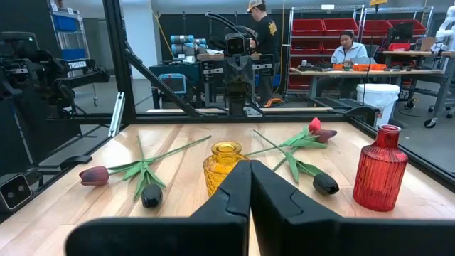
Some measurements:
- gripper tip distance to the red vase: 30.2 centimetres
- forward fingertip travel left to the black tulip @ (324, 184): 22.4 centimetres
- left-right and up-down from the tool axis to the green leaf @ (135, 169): 19.9 centimetres to the left / 18.1 centimetres down
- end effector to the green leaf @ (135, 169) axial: 30.6 centimetres
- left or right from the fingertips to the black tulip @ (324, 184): right
